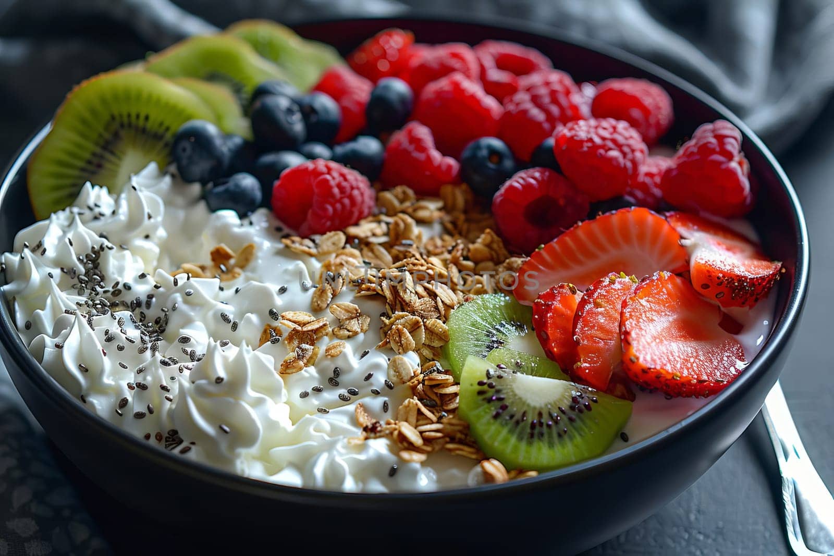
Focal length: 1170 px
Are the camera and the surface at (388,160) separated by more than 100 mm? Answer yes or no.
yes
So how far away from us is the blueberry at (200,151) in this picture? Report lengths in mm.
259 mm
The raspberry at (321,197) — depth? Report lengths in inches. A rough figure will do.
10 in
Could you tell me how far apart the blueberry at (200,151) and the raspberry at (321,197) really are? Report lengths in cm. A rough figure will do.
3 cm
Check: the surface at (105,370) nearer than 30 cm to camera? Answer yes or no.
yes
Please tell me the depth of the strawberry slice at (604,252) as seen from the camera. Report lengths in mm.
240 mm
